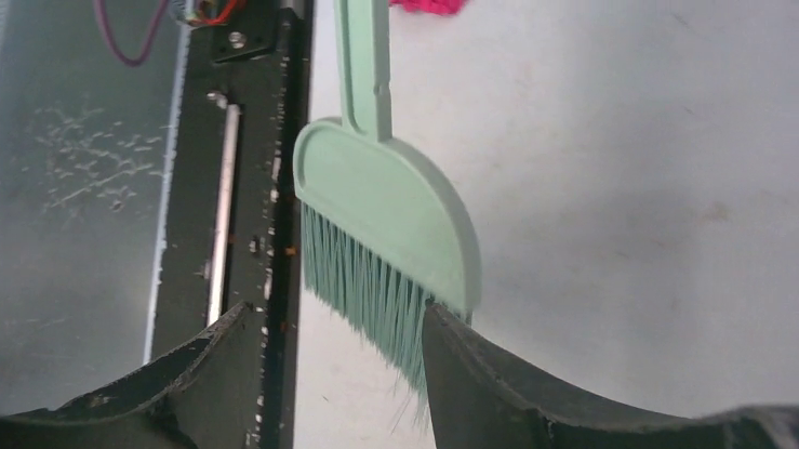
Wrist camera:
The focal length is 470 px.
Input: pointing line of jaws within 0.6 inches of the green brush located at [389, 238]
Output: Nope.
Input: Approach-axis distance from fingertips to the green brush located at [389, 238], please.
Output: Approx. 2.2 inches.
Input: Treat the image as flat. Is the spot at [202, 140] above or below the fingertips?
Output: Above.
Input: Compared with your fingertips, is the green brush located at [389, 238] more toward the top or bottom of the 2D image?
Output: Top.
